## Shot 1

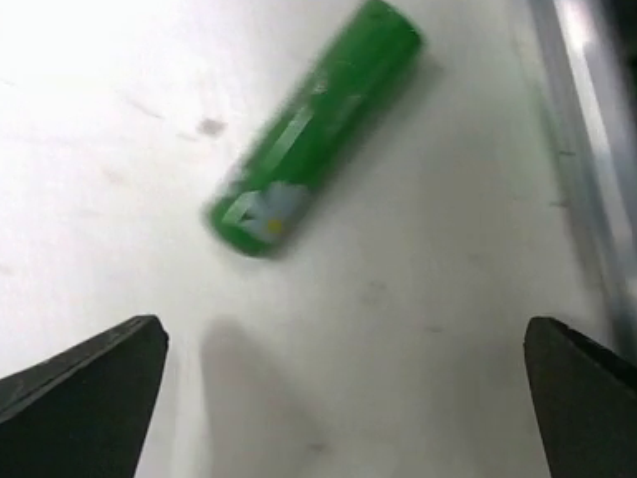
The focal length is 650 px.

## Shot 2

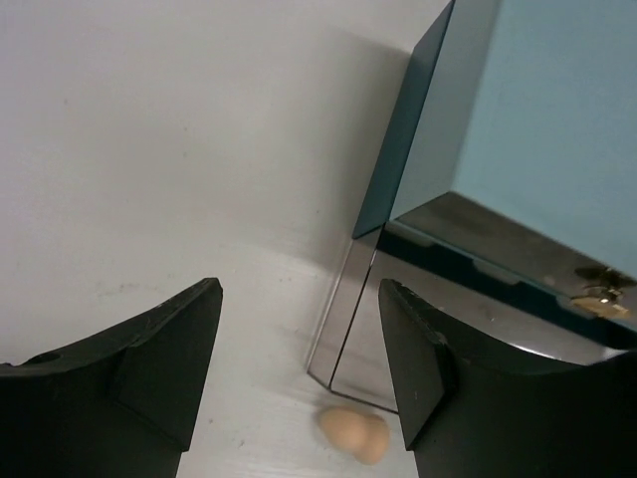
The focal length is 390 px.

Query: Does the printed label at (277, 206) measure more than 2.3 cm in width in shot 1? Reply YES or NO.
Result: NO
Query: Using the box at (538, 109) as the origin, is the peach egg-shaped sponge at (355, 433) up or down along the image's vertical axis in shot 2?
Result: down
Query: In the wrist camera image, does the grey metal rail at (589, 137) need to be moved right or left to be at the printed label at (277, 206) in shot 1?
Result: left
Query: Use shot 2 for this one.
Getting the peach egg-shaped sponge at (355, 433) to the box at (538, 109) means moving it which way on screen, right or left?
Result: right
